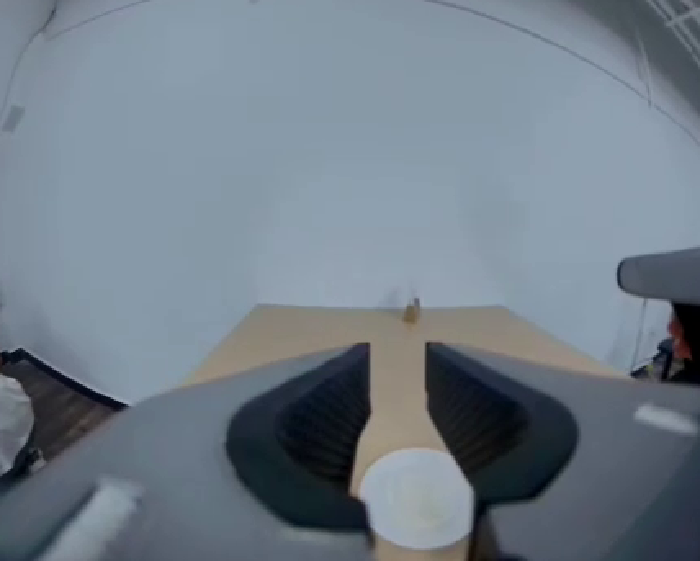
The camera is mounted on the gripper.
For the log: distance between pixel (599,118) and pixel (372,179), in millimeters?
approx. 1308 millimeters
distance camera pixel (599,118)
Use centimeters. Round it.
approx. 71 centimeters
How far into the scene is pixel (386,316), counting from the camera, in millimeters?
approx. 834 millimeters
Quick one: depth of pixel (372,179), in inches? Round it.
approx. 31 inches
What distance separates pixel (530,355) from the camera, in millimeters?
approx. 556 millimeters
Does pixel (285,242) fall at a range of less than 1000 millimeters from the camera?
yes
